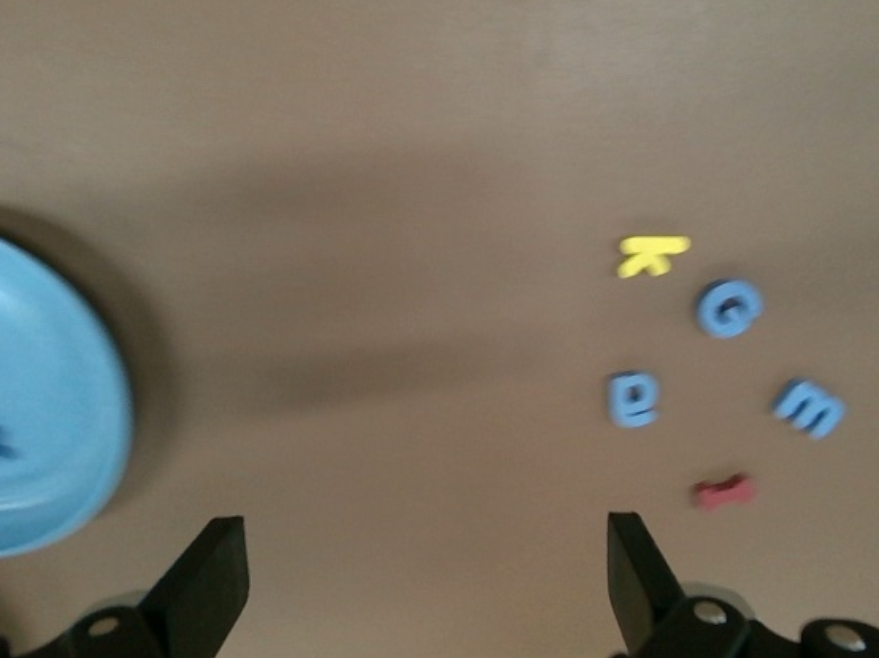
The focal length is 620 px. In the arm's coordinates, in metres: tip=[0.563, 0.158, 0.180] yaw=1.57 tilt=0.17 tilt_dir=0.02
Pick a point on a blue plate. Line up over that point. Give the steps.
Blue plate: pixel (42, 379)
Going straight down, the gripper lands at: (442, 315)
Gap right in the picture ~ -0.224 m
Gap up in the picture ~ -0.032 m
Picture right, in the arm's axes = (cos(yaw), sin(yaw)) = (cos(1.57), sin(1.57)) = (0.001, 1.000)
Picture up, in the arm's axes = (-sin(yaw), cos(yaw)) = (-1.000, 0.001)
Move = gap right * picture right + gap up * picture up = -0.224 * (0.001, 1.000) + (-0.032) * (-1.000, 0.001) = (0.032, -0.224) m
New position = tip + move = (0.563, 0.158) + (0.032, -0.224) = (0.595, -0.066) m
Length of the move = sqrt(0.032**2 + (-0.224)**2) = 0.226 m
Lined up to begin with (within 0.02 m)? 0.226 >= 0.02, so no
